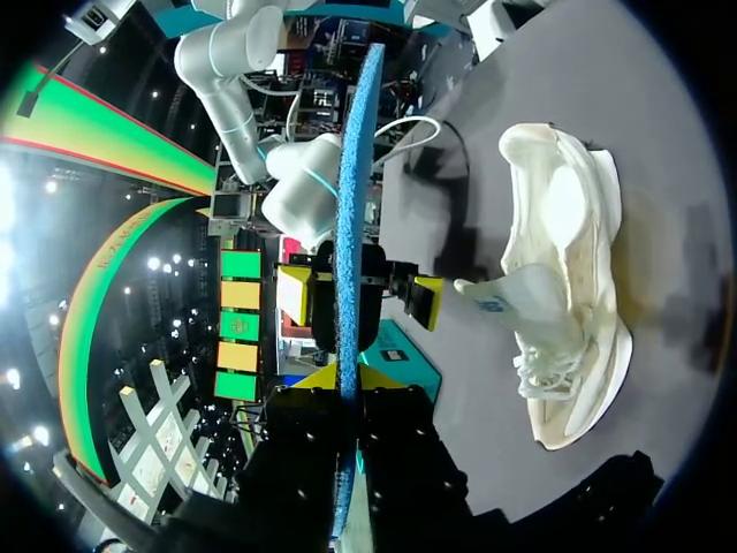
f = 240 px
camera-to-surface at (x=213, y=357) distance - 671 centimetres
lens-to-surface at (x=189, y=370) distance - 553 centimetres
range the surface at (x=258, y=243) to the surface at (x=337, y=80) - 575 centimetres
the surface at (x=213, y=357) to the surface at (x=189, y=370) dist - 120 centimetres
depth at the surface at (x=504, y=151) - 15 centimetres
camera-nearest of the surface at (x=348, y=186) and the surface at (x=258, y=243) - The surface at (x=348, y=186)
